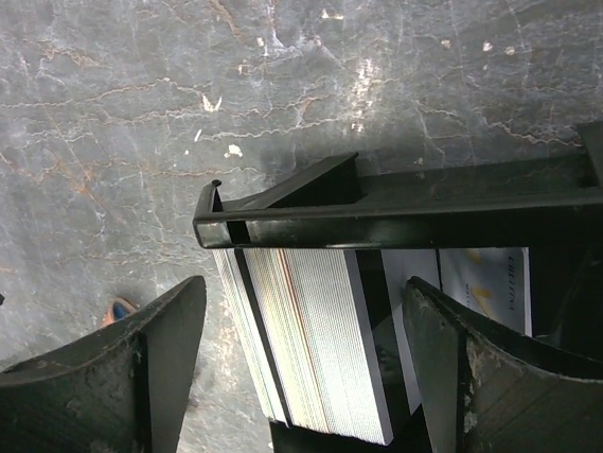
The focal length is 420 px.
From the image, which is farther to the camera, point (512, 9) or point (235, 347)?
point (235, 347)

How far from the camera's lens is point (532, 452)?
0.065m

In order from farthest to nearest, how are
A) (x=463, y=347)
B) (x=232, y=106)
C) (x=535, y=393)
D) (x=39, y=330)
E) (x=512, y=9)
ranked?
(x=39, y=330) > (x=232, y=106) > (x=512, y=9) > (x=463, y=347) > (x=535, y=393)

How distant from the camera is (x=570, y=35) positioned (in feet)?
0.416

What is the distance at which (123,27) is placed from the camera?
211mm

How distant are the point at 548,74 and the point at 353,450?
5.95 inches

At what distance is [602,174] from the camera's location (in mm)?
95

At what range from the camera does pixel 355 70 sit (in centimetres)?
16.3

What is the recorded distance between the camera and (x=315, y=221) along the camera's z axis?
4.17 inches

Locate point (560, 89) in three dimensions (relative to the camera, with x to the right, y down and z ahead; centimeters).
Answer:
(8.4, -4.4, 13.3)

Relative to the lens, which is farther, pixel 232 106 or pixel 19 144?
pixel 19 144

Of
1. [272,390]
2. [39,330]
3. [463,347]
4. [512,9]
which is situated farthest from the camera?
[39,330]

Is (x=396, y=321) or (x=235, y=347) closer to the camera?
(x=396, y=321)

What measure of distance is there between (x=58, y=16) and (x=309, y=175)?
0.181 metres

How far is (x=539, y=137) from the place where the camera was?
141 mm

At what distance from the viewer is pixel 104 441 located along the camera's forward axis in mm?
74

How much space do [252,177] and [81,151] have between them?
0.131 meters

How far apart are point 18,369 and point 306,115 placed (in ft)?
0.457

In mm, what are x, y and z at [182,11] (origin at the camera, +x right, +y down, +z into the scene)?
(-54, -98, 191)

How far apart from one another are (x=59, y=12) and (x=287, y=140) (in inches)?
6.00

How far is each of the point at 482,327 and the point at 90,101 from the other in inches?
9.49

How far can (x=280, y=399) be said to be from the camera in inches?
6.70

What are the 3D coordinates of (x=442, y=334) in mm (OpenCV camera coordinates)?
(36, 27, 104)
